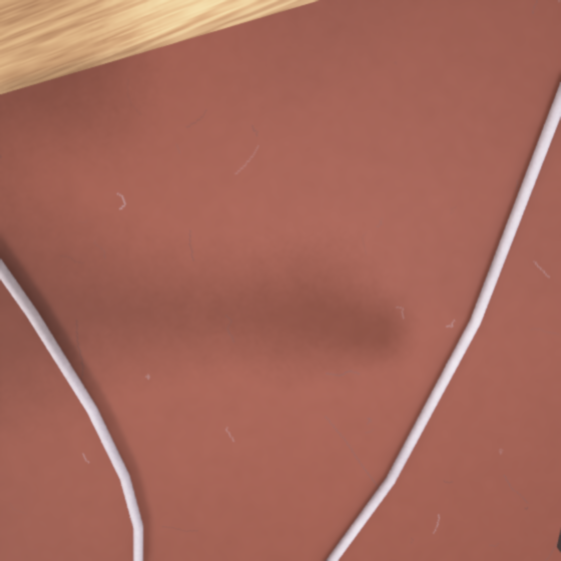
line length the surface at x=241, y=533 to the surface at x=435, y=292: 10.8 cm
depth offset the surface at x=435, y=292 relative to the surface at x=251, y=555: -2.4 cm
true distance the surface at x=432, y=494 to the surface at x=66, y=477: 12.6 cm
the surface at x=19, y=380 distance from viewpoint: 15.1 cm
